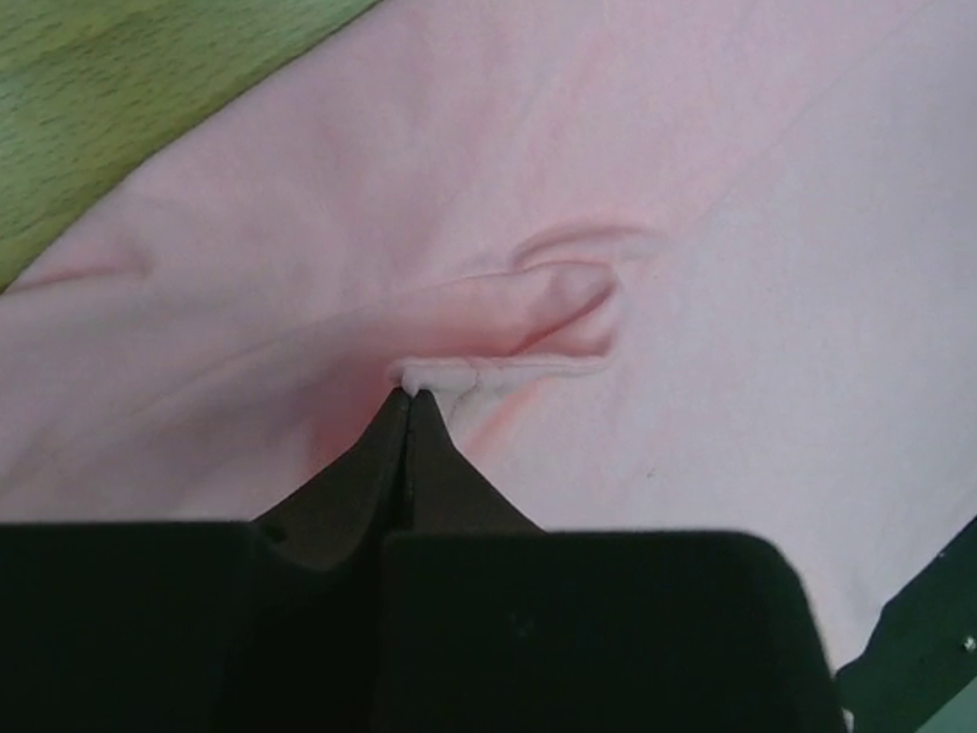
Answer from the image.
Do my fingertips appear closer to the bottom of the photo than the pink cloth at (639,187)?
yes
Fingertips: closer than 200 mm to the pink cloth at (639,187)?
yes
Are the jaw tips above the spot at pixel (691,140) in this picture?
no
